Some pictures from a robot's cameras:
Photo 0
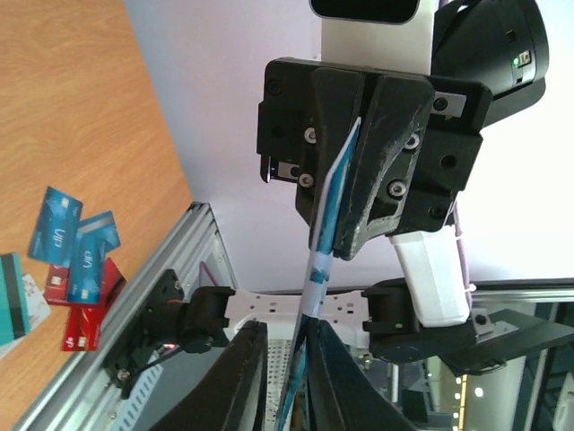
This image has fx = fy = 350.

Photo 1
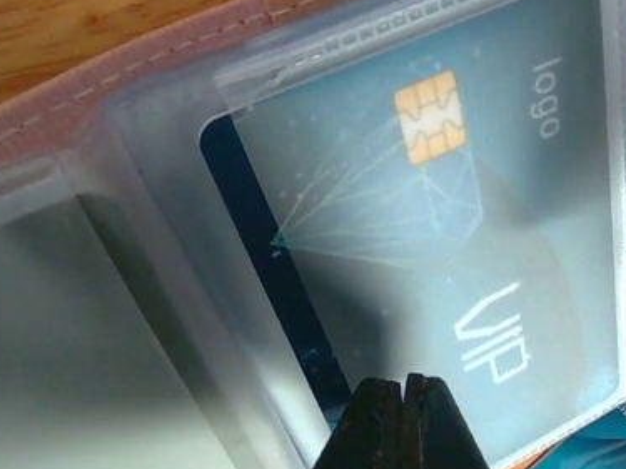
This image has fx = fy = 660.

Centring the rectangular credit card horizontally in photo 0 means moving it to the right.
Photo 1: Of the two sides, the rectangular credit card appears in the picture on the right.
